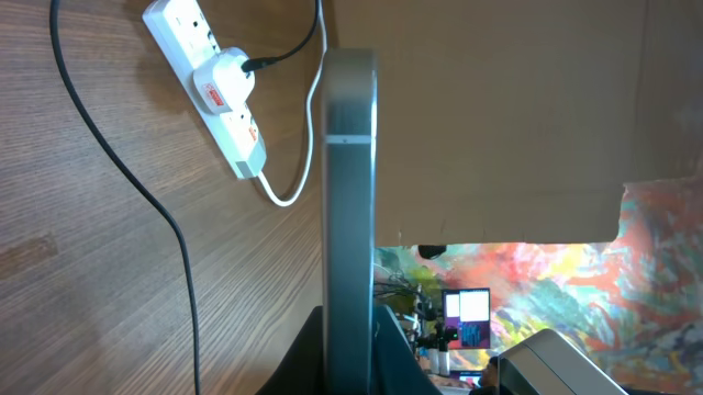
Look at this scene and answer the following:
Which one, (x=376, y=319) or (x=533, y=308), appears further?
(x=533, y=308)

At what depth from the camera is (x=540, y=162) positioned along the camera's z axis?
870 millimetres

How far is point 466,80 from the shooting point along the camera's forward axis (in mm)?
833

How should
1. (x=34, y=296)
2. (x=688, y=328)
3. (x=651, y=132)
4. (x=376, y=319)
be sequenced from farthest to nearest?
(x=688, y=328) → (x=651, y=132) → (x=34, y=296) → (x=376, y=319)

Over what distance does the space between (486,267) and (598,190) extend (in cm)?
180.4

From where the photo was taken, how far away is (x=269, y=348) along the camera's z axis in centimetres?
51.0

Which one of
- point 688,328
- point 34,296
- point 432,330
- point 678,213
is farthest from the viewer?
point 688,328

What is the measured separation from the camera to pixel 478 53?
80.9cm

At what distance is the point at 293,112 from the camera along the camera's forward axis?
615 millimetres

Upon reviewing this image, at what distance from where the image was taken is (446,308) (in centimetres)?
255.8

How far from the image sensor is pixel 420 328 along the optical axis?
215.6 cm

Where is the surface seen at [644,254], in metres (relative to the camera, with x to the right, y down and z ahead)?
(1.977, 0.375, 2.384)

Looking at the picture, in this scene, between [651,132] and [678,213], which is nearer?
[651,132]

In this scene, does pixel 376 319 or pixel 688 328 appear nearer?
pixel 376 319

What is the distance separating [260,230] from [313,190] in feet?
0.678

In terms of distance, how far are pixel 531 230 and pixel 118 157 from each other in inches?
37.13

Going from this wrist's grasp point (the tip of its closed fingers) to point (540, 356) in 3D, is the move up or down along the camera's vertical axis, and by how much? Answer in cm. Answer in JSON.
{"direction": "down", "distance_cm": 2.1}

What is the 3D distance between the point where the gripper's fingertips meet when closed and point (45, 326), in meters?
0.250

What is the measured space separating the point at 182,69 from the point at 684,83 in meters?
0.981

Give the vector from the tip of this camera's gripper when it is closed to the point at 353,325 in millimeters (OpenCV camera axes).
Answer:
(1, -12, -35)

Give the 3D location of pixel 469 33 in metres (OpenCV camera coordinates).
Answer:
(0.265, -0.374, 0.800)

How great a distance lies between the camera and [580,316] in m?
2.569

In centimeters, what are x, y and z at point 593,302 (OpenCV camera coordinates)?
(172.9, 74.2, 252.4)

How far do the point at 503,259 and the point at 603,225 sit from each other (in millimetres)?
1720

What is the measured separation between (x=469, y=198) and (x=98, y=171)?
2.732 ft

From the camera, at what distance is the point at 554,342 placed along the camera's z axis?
0.414ft

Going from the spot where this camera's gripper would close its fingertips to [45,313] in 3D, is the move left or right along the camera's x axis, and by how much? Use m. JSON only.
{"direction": "left", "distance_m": 0.202}
